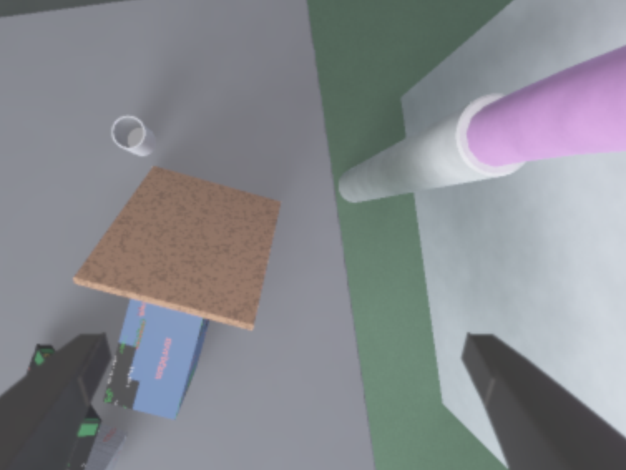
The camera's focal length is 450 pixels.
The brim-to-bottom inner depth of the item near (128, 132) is 4.5 cm.
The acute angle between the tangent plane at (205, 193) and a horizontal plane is 54°.
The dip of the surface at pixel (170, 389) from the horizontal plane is 0°.
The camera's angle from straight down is 7°.
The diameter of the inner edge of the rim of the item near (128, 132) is 2.9 cm.
